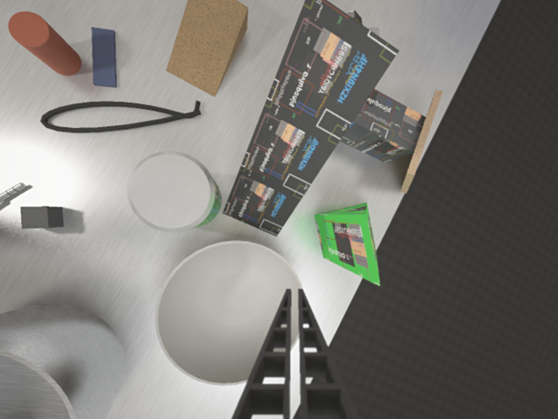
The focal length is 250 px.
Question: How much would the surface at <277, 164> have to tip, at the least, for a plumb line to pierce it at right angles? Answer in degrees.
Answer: 44

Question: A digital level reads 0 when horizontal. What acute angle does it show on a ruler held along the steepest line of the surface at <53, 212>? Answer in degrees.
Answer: 90

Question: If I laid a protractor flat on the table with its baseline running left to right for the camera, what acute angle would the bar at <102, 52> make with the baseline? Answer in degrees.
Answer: 90

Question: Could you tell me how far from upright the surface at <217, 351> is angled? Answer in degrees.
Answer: 44

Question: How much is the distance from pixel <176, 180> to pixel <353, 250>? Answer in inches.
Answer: 7.3

